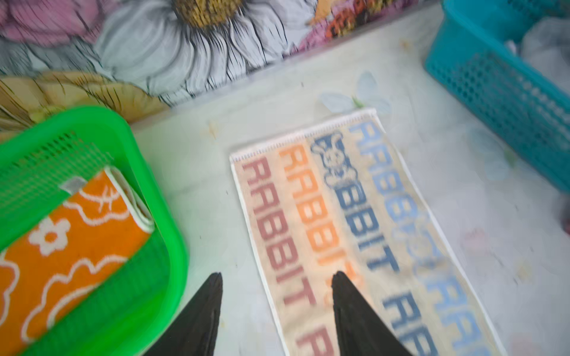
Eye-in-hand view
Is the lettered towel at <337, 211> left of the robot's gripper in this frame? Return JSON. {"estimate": false}
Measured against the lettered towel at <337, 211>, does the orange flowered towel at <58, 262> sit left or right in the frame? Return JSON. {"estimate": "left"}
